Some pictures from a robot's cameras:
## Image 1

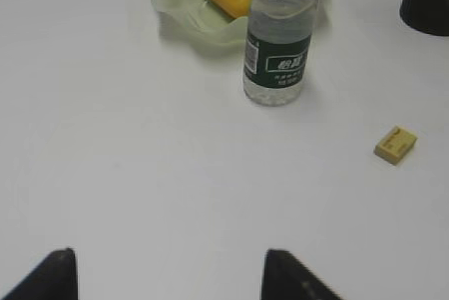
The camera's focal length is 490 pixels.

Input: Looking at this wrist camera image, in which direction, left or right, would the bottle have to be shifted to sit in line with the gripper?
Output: Left
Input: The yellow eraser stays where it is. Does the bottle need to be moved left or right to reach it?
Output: Right
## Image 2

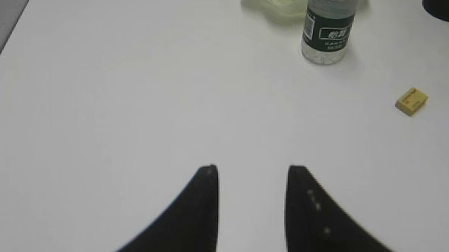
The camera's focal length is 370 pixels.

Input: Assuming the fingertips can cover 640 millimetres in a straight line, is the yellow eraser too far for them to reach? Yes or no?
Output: No
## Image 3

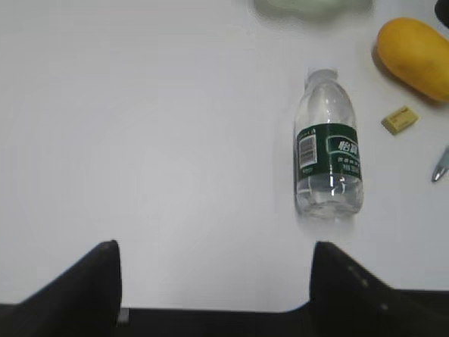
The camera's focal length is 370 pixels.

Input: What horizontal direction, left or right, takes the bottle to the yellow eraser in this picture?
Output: Right
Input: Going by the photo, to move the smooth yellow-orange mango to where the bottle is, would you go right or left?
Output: Left
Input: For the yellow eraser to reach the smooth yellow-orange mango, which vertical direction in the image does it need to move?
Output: Up
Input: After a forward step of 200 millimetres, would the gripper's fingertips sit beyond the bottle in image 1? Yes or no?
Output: No
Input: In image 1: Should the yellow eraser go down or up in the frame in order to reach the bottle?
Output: Up
